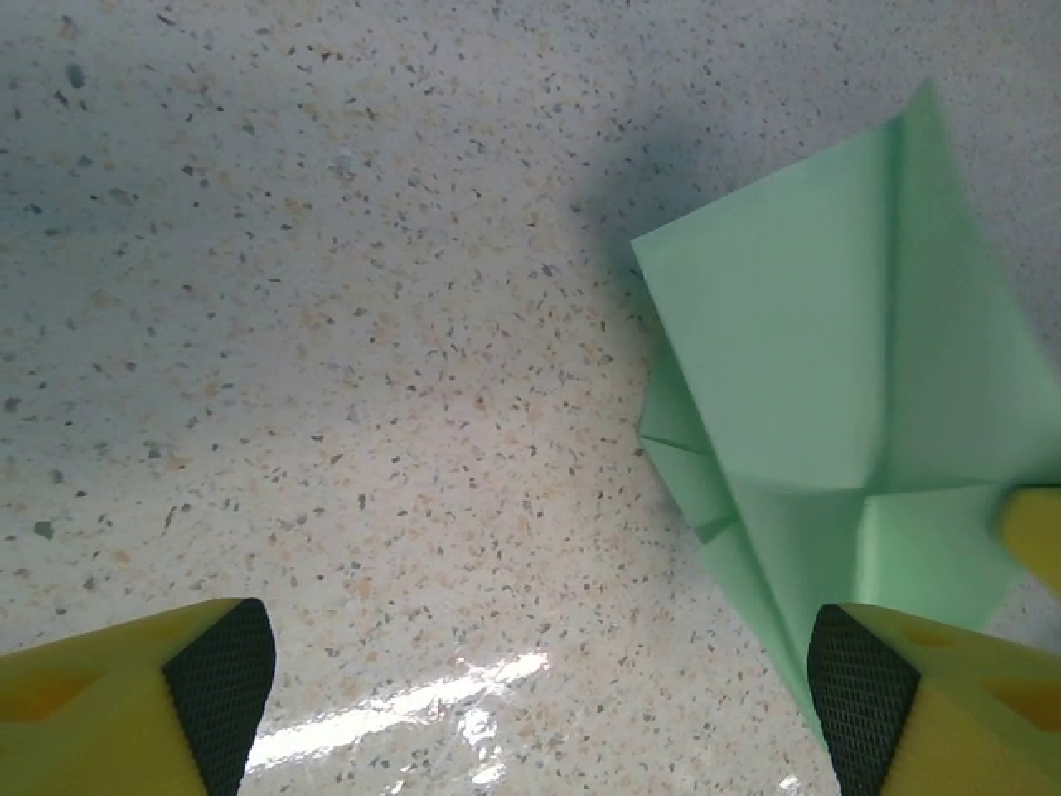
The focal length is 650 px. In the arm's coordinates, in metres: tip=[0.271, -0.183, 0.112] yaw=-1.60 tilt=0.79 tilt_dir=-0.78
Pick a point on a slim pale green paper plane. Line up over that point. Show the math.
Slim pale green paper plane: pixel (852, 388)
Where the gripper would land: (332, 542)
Error right in the image ≈ 0.129 m
Error up in the image ≈ 0.043 m
Image right, in the arm's axes = (cos(yaw), sin(yaw)) = (cos(-1.60), sin(-1.60)) = (-0.029, -1.000)
Image up, in the arm's axes = (-sin(yaw), cos(yaw)) = (1.000, -0.029)
Move = error right * image right + error up * image up = 0.129 * (-0.029, -1.000) + 0.043 * (1.000, -0.029) = (0.039, -0.130) m
Goal = tip + move = (0.271, -0.183) + (0.039, -0.130) = (0.310, -0.313) m
Length of the move = sqrt(0.039^2 + (-0.130)^2) = 0.136 m
Lined up before moving (within 0.02 m)? 0.136 >= 0.02, so no
